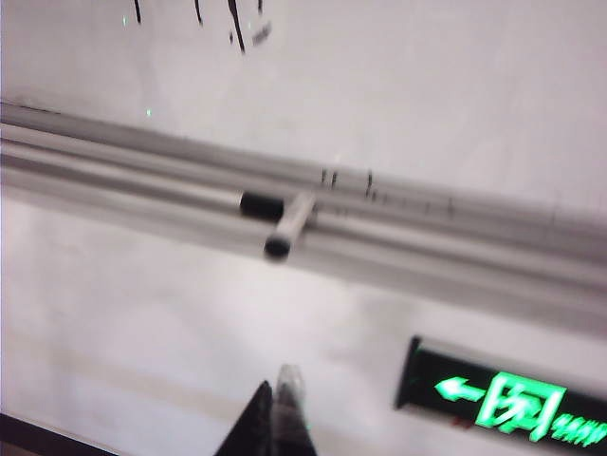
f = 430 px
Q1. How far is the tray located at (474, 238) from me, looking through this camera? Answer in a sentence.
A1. I'd estimate 12.6 inches.

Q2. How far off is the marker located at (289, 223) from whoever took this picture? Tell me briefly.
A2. About 10.8 inches from the camera.

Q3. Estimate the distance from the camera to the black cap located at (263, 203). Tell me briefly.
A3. Depth: 13.2 inches.

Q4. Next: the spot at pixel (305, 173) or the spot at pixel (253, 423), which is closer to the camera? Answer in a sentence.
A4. I'd say the spot at pixel (253, 423).

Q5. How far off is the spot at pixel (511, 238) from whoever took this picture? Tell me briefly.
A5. Looks like 12.4 inches.

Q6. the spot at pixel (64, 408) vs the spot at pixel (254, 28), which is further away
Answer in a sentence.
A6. My answer is the spot at pixel (64, 408).

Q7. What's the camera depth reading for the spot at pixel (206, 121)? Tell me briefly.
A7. Estimated at 13.7 inches.

